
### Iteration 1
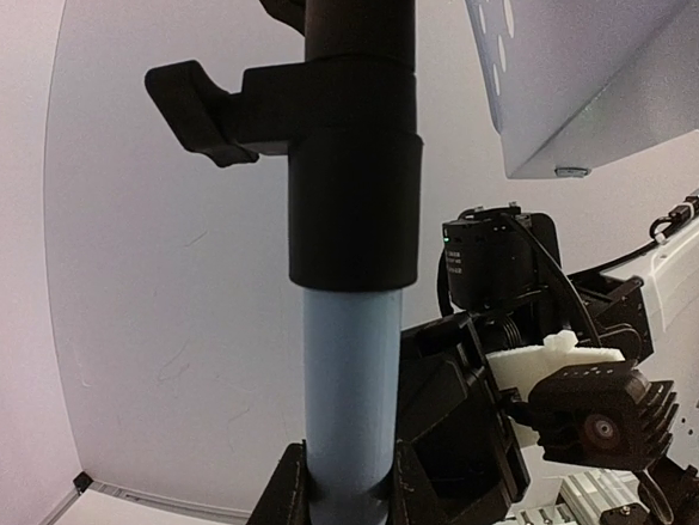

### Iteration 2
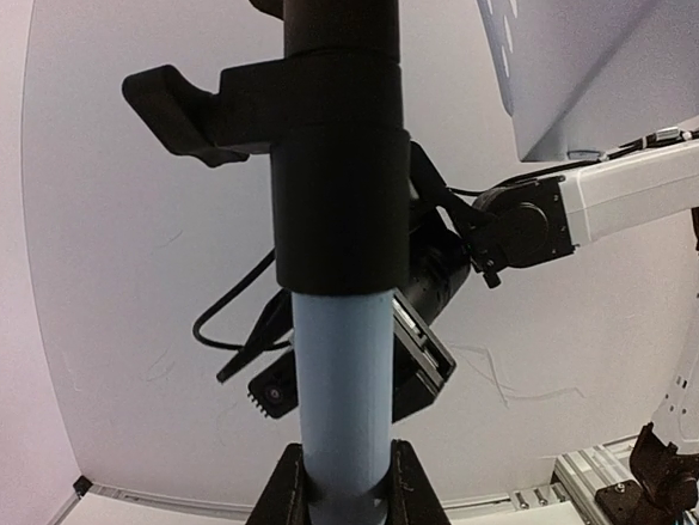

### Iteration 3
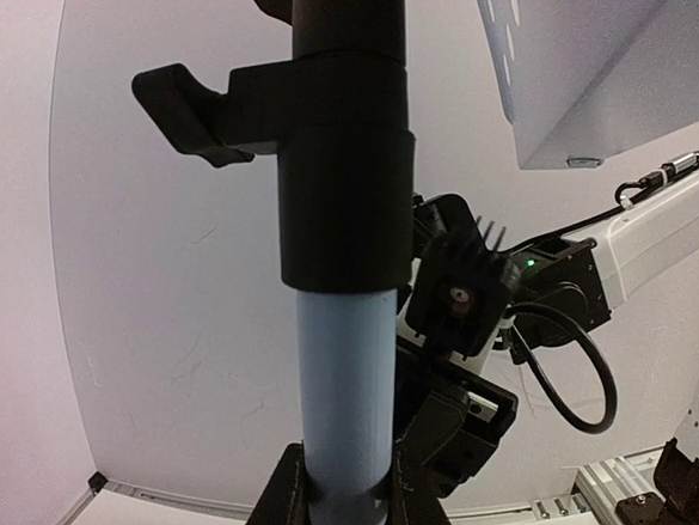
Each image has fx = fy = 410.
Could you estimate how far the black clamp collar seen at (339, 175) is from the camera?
2.5 inches
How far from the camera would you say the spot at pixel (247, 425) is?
19.1 inches
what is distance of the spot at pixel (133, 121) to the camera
16.9 inches
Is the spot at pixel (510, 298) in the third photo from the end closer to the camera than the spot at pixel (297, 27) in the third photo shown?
nope
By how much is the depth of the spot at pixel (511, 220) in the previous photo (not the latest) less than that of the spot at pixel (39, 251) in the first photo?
7.5 inches
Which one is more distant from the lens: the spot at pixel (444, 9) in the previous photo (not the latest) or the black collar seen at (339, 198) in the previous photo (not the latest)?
the spot at pixel (444, 9) in the previous photo (not the latest)
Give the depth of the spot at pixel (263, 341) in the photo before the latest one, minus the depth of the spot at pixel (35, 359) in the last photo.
-9.0 inches
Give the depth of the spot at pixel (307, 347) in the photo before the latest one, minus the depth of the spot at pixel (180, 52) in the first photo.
-13.8 inches
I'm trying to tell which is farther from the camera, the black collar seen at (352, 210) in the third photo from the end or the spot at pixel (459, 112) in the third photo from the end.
the spot at pixel (459, 112) in the third photo from the end
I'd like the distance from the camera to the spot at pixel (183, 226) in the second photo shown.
17.5 inches
